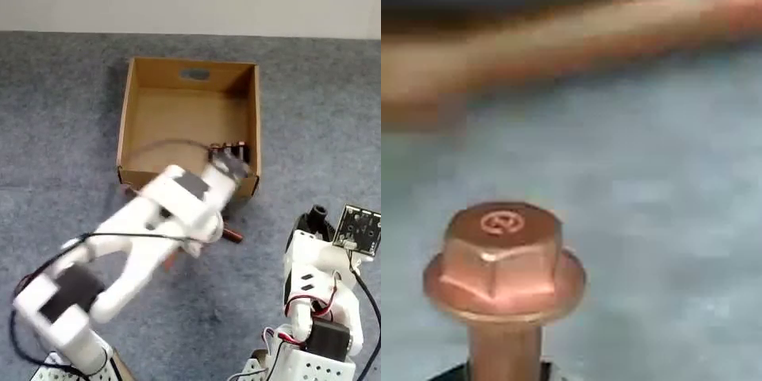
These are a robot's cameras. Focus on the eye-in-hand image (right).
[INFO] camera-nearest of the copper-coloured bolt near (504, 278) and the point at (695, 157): The copper-coloured bolt near (504, 278).
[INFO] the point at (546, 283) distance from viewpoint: 104 millimeters.
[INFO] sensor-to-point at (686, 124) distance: 121 millimeters.
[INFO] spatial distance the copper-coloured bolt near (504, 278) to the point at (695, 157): 37 millimeters.
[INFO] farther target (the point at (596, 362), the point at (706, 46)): The point at (596, 362).
